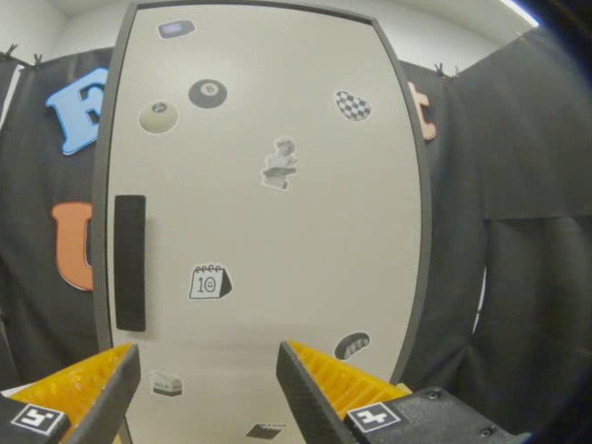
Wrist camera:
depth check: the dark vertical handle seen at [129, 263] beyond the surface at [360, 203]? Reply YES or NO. NO
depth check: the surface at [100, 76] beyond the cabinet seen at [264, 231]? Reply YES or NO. YES
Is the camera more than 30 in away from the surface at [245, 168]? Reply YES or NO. NO
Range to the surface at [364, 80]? 0.321 m from the camera.
